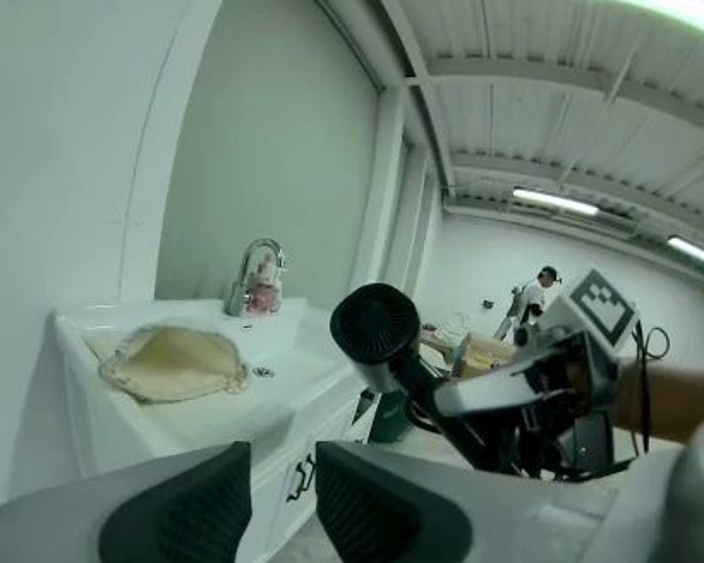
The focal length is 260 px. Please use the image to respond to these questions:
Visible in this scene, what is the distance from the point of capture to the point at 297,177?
1.280 meters

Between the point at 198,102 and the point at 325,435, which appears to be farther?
the point at 198,102

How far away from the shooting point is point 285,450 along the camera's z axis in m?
0.375

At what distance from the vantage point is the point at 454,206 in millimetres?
4734

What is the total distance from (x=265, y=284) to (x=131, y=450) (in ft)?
2.341

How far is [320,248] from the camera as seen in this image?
1594 mm

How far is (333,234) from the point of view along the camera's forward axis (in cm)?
173.0

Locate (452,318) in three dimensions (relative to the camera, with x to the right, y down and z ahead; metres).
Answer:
(1.782, 0.615, 4.601)

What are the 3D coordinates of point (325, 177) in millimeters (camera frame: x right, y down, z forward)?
(-139, -618, 1516)

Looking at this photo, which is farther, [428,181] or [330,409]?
[428,181]

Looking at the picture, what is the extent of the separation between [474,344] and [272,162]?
263.7 cm

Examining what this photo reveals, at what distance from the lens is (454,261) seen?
15.833 feet

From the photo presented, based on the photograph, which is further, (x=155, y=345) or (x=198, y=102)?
(x=198, y=102)

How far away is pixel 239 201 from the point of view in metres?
0.956

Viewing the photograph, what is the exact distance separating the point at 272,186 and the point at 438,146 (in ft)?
9.522

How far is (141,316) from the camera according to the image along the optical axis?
0.488m

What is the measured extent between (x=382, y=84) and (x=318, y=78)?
41.33 inches

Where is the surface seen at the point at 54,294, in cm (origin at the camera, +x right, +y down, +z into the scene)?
(-60.6, 0.2, 31.6)

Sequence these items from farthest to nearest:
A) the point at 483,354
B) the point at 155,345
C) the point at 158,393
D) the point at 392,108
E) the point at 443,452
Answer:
1. the point at 483,354
2. the point at 392,108
3. the point at 443,452
4. the point at 155,345
5. the point at 158,393

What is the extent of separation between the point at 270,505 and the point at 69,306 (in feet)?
2.034

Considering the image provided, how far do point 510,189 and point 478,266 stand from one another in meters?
1.411

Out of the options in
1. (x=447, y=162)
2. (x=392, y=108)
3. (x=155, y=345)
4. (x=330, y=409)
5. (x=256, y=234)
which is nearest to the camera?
(x=155, y=345)

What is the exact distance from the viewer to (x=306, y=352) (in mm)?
959
